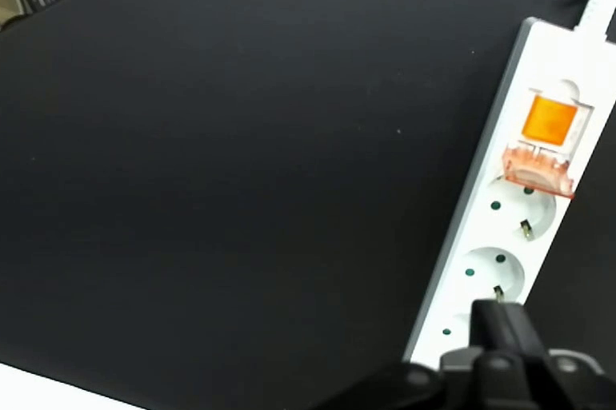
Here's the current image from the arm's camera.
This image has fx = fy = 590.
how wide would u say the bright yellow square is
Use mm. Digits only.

21

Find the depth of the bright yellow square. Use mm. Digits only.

281

